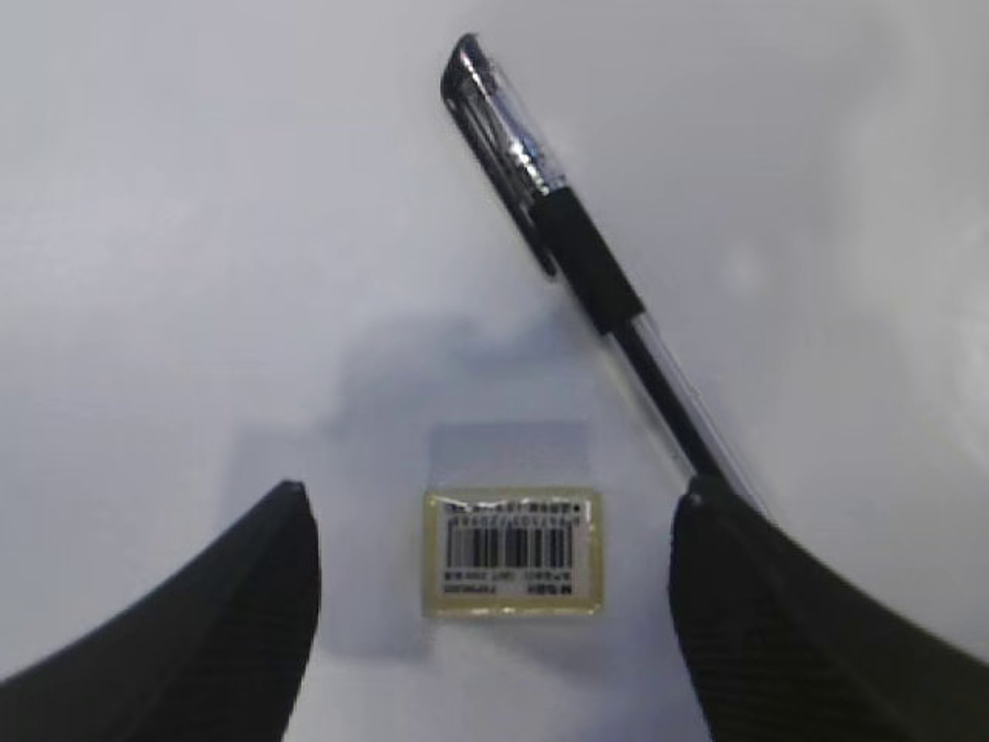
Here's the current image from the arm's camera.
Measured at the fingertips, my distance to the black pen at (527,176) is 0.069 meters.
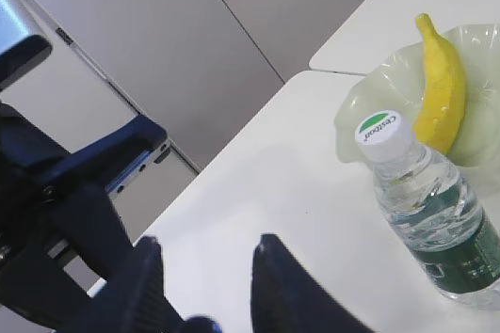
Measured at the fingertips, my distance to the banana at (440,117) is 0.426 meters.
